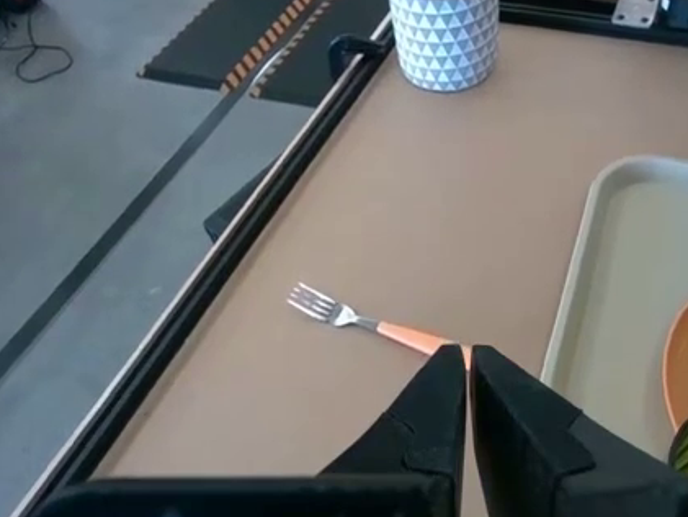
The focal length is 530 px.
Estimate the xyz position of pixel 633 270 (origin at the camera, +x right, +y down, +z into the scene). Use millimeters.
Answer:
(283, 12, 484)

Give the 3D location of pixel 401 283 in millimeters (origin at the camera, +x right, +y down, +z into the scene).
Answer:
(59, 26, 533)

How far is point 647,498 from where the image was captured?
0.036 m

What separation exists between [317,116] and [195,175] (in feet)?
5.664

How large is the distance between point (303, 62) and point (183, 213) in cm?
92.6

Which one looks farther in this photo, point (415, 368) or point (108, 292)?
point (108, 292)

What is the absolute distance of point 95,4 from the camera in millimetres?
3464

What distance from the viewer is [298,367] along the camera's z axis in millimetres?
503

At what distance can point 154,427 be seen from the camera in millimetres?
496

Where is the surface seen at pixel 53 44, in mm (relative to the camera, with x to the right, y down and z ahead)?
(-1611, -1194, 3248)

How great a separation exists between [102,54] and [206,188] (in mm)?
1363

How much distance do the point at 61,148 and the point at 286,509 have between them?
2934mm

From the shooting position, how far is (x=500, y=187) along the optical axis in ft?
1.916

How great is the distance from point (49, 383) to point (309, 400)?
166.8cm

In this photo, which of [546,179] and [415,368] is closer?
[415,368]

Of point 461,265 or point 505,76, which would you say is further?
point 505,76

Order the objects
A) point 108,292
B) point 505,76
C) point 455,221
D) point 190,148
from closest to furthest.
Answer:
point 455,221 < point 505,76 < point 108,292 < point 190,148

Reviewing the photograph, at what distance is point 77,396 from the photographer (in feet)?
5.877

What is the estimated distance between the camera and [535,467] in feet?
0.197

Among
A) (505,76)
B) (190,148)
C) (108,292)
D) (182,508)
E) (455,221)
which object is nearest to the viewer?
(182,508)

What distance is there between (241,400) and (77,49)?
10.658 ft

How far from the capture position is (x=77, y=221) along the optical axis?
2.299 m

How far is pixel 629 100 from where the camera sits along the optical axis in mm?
633
